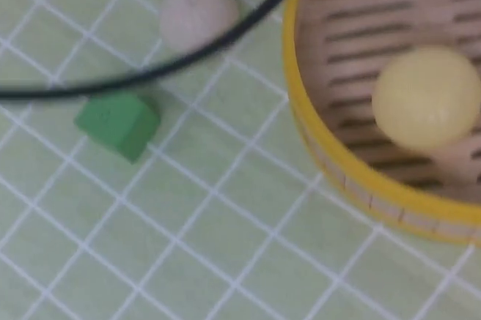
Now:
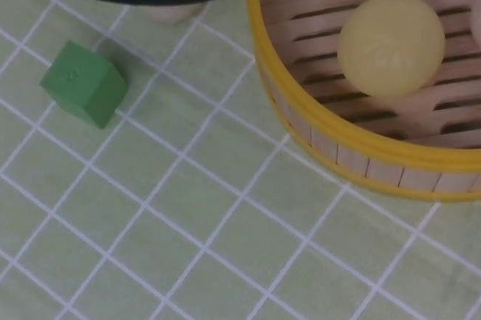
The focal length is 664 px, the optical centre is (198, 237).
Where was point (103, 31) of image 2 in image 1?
[135, 66]
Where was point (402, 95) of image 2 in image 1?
[435, 145]
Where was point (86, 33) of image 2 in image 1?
[118, 68]
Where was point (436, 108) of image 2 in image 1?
[473, 155]
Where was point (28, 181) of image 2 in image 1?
[61, 213]
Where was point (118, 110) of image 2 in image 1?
[150, 145]
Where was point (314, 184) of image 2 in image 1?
[345, 223]
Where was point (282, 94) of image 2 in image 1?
[317, 141]
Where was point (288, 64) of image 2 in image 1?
[321, 109]
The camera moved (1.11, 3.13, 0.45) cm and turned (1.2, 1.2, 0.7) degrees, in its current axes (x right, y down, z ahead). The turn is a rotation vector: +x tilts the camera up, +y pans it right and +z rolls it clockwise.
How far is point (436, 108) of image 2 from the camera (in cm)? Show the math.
Match in image 1: (473, 155)
Lens distortion: small
Corrected for the turn = (473, 155) rotated by (-1.2, -1.2, -0.7) degrees = (455, 166)
Disparity in y = 166 - 108 = 58 px
Pixels from centre = 166 - 237 = -71 px
Depth = (focal length * move down - pixels from centre * move ahead) / disparity = (664 * 3.13 - (-71) * 0.45) / 58 = (2078.32 - (-31.95)) / 58 = 2110.27 / 58 = 36.4 cm
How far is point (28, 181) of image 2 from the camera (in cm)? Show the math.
Match in image 1: (61, 213)
Lens distortion: small
Corrected for the turn = (61, 213) rotated by (-1.2, -1.2, -0.7) degrees = (46, 229)
Disparity in y = 229 - 181 = 48 px
Pixels from centre = 229 - 237 = -8 px
Depth = (focal length * move down - pixels from centre * move ahead) / disparity = (664 * 3.13 - (-8) * 0.45) / 48 = (2078.32 - (-3.6)) / 48 = 2081.92 / 48 = 43.4 cm
